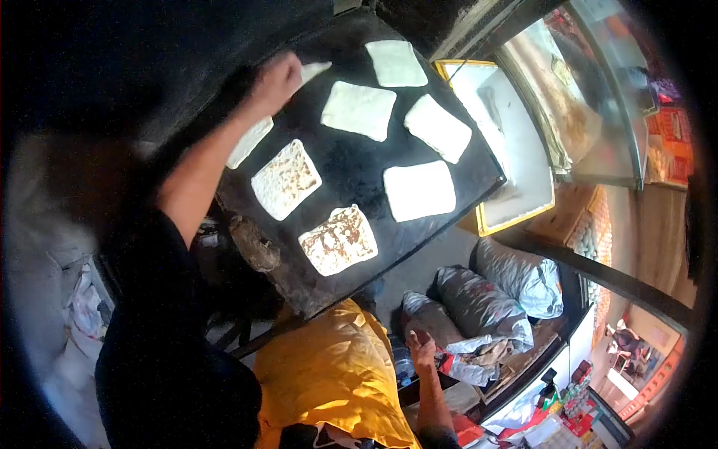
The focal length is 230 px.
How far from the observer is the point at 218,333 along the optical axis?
0.803 m

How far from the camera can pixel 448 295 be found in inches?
43.81

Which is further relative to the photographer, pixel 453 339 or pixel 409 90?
pixel 453 339

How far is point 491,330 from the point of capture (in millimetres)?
766

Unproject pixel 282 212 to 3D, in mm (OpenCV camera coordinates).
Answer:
(-152, -34, 478)

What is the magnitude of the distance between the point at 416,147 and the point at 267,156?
32.1 centimetres

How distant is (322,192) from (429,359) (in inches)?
18.94

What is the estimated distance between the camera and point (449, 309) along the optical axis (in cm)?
104.5

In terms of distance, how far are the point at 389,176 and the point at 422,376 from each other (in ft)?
1.561

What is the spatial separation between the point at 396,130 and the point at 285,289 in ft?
1.445

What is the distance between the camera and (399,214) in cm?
47.3

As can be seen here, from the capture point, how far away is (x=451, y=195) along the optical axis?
475mm

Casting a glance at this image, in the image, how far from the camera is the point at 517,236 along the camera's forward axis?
105.7 cm

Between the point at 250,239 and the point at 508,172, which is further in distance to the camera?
the point at 508,172

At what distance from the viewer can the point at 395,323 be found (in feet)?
4.260

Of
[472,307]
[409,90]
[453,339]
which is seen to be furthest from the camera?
[472,307]

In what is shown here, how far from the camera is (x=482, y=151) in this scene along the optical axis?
1.547 feet

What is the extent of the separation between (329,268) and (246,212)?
0.231 meters

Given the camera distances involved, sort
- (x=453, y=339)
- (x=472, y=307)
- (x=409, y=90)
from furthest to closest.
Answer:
(x=472, y=307), (x=453, y=339), (x=409, y=90)

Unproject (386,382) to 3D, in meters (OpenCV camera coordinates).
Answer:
(0.065, 0.305, 0.378)

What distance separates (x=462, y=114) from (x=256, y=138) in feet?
1.572

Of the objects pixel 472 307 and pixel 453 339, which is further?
pixel 472 307

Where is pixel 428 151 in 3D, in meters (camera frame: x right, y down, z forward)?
(0.162, -0.164, 0.460)
